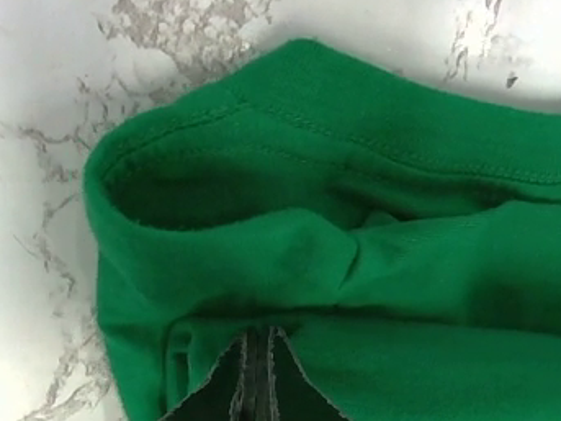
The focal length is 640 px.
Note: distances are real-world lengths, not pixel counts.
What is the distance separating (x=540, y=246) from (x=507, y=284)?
1.3 cm

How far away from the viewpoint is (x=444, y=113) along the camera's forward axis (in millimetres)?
154

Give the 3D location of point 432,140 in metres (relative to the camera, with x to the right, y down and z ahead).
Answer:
(0.036, -0.017, 0.156)

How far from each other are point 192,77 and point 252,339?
5.7 centimetres

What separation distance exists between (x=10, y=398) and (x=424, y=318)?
106 mm

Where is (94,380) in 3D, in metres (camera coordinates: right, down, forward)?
(-0.048, 0.044, 0.160)

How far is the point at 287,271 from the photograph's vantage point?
0.464ft

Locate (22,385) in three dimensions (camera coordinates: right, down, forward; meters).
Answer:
(-0.064, 0.043, 0.154)

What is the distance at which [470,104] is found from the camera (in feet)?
0.51

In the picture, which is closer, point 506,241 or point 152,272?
point 152,272

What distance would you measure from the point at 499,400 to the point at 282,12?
0.10 metres

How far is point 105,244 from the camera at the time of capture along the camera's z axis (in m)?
0.13

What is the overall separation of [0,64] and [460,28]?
10.0 cm

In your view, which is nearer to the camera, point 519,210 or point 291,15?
point 291,15

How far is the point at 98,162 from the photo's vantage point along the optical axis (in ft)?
0.42

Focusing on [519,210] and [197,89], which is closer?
[197,89]

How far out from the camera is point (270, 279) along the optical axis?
5.58 inches

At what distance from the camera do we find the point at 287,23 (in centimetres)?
13.9

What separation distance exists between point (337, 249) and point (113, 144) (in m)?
0.05

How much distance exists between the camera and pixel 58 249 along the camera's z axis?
0.14m

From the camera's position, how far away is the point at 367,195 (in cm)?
15.4
